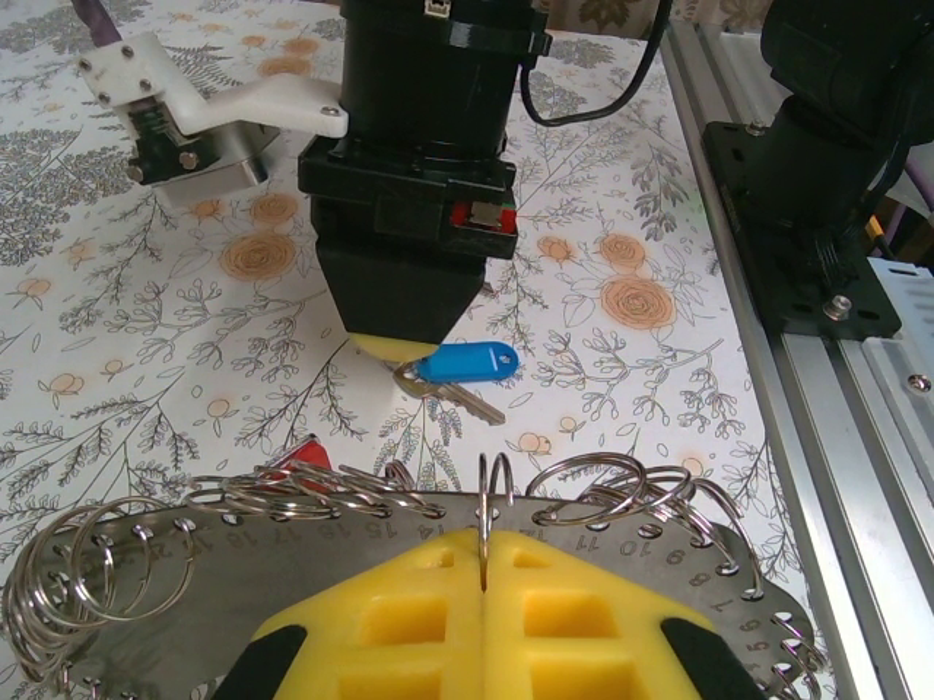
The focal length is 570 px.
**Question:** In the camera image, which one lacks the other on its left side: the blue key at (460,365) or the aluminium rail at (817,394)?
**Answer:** the blue key

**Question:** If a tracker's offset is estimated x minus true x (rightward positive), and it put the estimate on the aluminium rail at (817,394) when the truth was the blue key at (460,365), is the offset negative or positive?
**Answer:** positive

